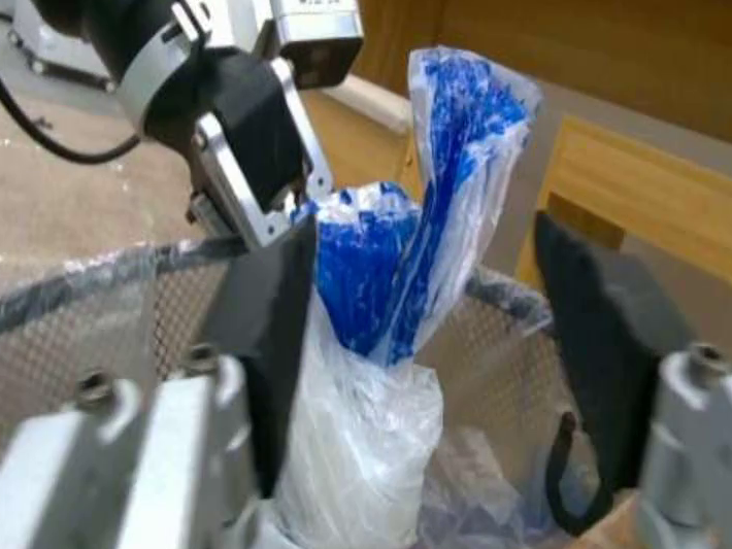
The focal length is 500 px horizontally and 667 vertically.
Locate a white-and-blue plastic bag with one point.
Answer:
(408, 225)

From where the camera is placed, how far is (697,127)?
0.989 m

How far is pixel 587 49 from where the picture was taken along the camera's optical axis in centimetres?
114.1

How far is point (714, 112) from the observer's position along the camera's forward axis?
962 mm

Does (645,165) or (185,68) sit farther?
(645,165)

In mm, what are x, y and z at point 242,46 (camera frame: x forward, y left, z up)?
(187, 46, 64)

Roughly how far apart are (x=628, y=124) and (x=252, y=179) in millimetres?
1115

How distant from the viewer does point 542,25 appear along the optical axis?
3.975 ft

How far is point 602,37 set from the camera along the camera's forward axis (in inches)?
43.76

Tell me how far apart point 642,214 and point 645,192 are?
0.95 inches

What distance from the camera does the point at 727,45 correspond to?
3.056 ft

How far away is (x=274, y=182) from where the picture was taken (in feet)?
0.638

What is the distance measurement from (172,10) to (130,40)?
0.019 metres

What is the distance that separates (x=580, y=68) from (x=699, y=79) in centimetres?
25.8

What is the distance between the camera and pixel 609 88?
1114 millimetres

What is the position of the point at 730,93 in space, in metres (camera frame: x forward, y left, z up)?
(0.937, -0.716, 0.268)
